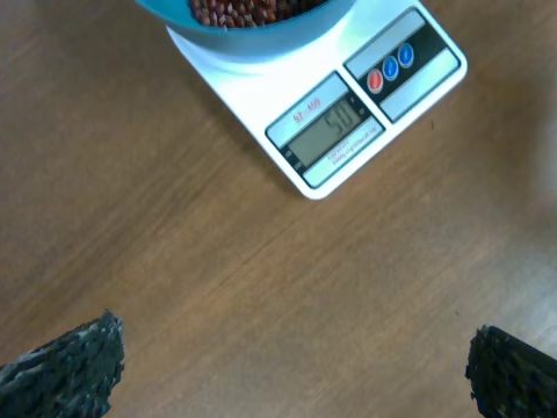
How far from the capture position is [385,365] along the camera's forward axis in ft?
0.85

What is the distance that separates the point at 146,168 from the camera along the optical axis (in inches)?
11.61

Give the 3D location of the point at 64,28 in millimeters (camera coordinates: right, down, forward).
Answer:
(-174, -147, 317)

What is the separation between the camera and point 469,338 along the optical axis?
0.26 metres

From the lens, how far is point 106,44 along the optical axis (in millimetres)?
311

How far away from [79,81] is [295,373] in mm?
280

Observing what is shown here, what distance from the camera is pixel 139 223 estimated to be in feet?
0.95

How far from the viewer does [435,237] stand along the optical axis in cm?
26.6

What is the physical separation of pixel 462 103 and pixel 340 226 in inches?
5.14

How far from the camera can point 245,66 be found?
0.852 ft

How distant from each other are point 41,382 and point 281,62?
0.23 meters

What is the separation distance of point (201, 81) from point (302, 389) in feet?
0.79

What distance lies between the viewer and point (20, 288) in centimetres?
29.6

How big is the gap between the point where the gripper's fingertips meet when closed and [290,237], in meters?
0.18

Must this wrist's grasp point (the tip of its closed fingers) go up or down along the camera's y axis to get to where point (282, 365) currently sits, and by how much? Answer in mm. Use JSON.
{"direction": "down", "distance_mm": 77}

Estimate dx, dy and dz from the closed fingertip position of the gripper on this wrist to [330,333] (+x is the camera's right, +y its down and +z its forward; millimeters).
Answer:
(32, 55, 172)

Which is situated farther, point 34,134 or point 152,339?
point 34,134

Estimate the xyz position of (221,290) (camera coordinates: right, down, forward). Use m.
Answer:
(-0.041, 0.060, 0.278)

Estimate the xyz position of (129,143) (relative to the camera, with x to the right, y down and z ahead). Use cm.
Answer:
(-11.5, -5.1, 29.9)

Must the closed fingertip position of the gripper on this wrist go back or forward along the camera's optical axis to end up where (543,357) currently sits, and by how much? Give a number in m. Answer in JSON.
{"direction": "back", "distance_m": 0.023}

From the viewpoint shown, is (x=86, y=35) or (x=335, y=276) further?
(x=86, y=35)

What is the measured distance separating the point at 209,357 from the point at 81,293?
10.8 centimetres

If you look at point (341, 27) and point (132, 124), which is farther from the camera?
point (132, 124)

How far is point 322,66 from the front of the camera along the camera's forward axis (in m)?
0.26

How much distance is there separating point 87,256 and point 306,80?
8.20 inches
